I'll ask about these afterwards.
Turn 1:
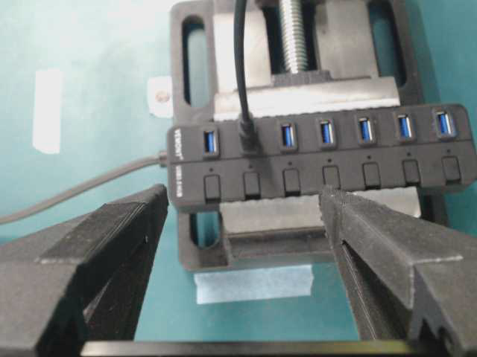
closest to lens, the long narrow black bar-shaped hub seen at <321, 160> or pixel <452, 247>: pixel <452, 247>
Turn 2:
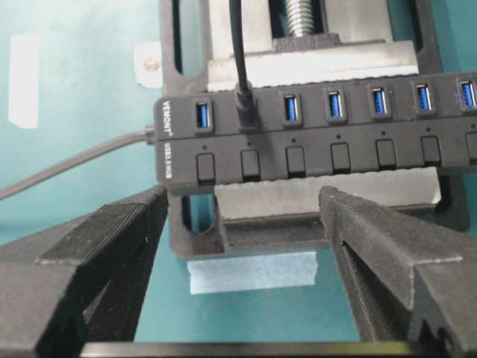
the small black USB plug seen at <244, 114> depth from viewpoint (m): 0.215
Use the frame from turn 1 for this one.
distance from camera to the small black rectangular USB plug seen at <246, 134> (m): 0.239
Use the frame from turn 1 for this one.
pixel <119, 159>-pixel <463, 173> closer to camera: pixel <463, 173>
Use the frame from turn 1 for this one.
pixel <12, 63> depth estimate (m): 0.344
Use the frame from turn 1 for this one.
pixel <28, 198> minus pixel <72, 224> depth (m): 0.208
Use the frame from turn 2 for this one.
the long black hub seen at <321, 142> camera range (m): 0.223
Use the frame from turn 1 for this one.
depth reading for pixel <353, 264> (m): 0.133
